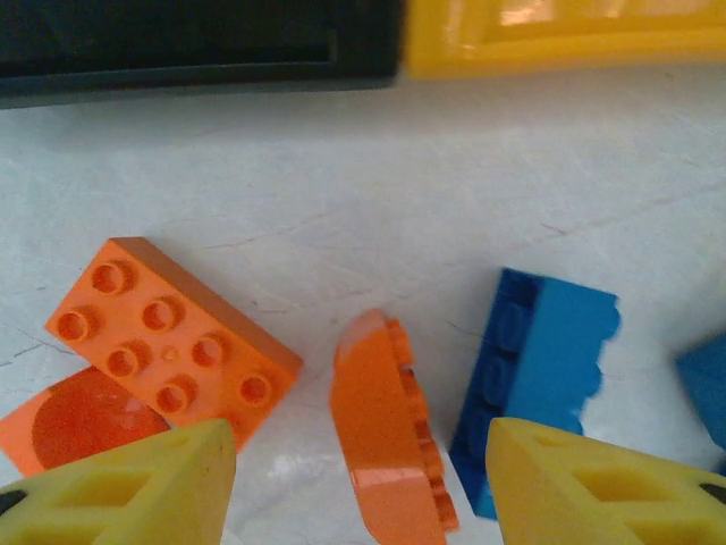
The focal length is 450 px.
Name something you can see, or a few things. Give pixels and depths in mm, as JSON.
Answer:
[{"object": "small orange curved plastic brick", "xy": [390, 449], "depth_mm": 111}, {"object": "blue brick", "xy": [533, 375], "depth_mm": 110}, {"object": "orange studded oblong brick", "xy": [169, 341], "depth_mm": 120}]

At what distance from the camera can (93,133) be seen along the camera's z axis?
0.134 meters

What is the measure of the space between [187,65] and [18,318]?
9.8cm

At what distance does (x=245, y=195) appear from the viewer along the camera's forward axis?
13.6cm

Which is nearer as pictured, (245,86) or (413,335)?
(245,86)

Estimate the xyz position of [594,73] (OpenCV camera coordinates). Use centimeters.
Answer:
(7.3, -6.1, 13.4)

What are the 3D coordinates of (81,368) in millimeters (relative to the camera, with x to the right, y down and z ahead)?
(-87, 30, 140)

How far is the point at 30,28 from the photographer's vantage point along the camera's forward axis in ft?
0.311

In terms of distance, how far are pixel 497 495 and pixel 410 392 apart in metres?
0.033

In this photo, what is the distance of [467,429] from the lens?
0.135 m

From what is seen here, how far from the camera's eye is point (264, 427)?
143 mm

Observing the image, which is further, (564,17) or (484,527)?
(484,527)

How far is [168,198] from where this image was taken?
0.136 metres

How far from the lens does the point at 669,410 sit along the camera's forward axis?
14.4 centimetres

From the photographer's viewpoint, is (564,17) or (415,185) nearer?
(564,17)

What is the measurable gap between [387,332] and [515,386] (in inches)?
1.38

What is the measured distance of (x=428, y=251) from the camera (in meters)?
0.138

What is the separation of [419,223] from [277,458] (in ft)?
0.288
